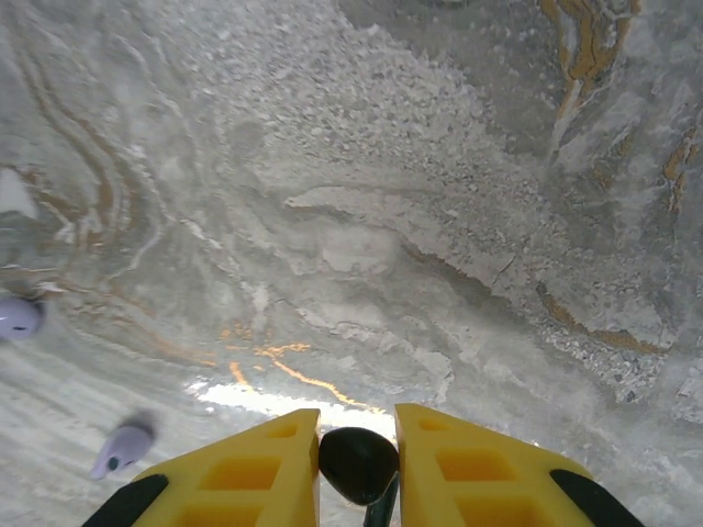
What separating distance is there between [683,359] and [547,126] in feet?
0.25

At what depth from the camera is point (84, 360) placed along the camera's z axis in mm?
163

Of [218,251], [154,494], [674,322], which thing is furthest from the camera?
[218,251]

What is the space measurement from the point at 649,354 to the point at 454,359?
0.06m

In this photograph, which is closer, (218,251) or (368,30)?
(368,30)

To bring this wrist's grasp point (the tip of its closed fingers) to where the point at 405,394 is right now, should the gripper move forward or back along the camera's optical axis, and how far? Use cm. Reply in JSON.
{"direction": "forward", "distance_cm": 4.6}

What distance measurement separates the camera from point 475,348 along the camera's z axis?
5.20 inches

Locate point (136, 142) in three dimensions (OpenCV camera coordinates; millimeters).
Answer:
(-74, -42, 145)

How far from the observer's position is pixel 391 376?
13.9cm

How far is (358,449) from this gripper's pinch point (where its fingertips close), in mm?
6

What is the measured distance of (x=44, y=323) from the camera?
16.4cm

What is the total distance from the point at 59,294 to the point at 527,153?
171 millimetres

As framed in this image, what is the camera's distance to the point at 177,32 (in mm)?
136

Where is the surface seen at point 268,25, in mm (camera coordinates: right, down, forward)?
(-26, -73, 130)

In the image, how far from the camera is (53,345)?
0.17m

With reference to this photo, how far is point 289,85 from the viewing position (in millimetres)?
132

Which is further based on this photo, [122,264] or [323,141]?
[122,264]

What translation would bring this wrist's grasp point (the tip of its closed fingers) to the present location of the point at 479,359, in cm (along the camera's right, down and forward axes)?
(3.8, -0.6, 3.9)

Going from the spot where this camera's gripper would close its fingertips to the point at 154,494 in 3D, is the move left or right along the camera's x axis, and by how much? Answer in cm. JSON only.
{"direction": "left", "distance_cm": 2.9}

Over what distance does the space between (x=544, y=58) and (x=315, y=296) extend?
0.315 ft

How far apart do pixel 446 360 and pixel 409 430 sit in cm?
6.1

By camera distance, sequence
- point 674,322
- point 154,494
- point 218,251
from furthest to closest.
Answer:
point 218,251 → point 674,322 → point 154,494

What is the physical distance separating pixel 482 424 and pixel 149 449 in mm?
124

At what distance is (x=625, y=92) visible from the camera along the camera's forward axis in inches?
4.47

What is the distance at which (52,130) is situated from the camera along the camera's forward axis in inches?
5.94

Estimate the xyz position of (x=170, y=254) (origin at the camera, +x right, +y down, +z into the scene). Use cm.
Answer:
(-6.3, -0.3, 14.9)

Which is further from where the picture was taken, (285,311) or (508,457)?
(285,311)
